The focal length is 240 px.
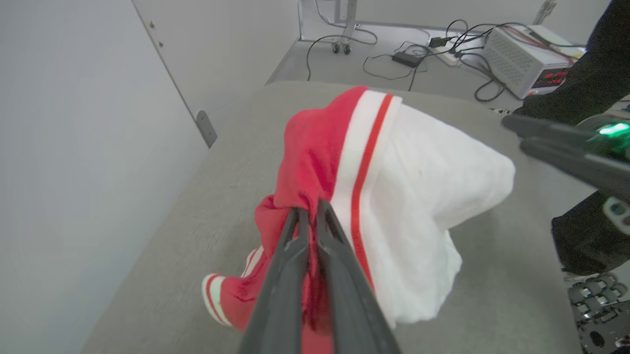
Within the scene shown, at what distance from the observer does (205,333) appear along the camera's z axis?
0.250 meters

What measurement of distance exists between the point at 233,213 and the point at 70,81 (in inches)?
10.30

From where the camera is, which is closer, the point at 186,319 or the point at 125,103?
the point at 186,319

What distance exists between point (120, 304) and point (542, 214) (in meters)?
0.589

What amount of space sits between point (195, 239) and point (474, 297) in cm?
35.5

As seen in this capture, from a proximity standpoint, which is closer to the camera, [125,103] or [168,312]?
[168,312]

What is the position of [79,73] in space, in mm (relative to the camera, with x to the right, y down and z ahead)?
(-295, -122, 294)

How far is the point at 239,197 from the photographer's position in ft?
1.230

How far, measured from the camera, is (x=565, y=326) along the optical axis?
0.854 feet

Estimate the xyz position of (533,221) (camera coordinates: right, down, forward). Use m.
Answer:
(0.327, 0.078, 0.349)

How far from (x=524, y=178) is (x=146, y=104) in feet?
2.085

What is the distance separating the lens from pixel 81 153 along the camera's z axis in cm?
31.1

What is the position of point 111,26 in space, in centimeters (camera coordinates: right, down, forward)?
(-27.8, -19.9, 32.2)

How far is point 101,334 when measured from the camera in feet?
0.825

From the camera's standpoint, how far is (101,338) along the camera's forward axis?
0.249 metres

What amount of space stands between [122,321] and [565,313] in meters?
0.514

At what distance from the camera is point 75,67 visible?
0.945 feet

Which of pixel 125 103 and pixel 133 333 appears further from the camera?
pixel 125 103

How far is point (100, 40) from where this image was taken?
0.311 meters

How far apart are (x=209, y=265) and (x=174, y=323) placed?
0.226 feet

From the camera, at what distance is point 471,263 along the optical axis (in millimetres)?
304
